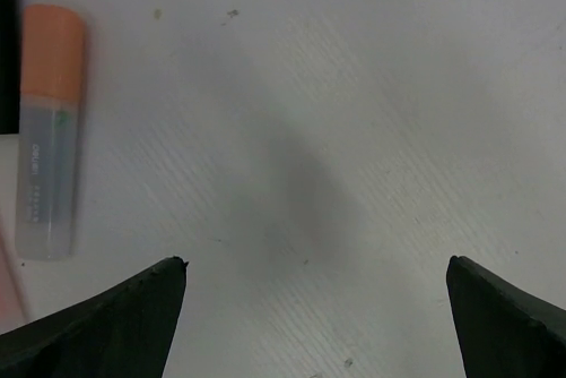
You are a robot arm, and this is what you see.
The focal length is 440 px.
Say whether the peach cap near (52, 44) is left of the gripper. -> yes
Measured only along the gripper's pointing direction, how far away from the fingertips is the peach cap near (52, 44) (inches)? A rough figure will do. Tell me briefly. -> The along-axis distance from the fingertips to the peach cap near (52, 44) works out to 4in.
